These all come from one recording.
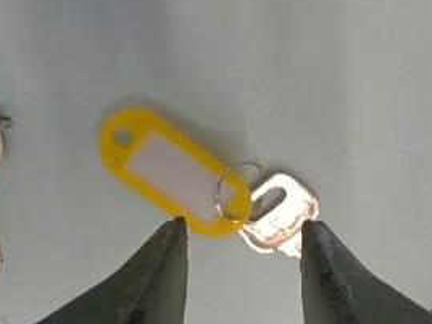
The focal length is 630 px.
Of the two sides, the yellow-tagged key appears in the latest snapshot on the left.
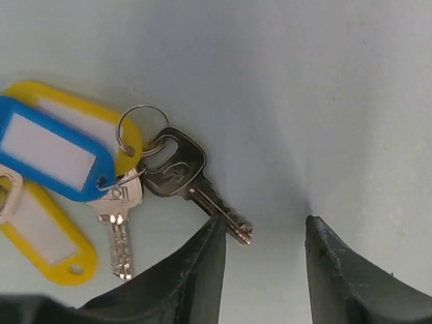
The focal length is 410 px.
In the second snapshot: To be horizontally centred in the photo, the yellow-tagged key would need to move right.
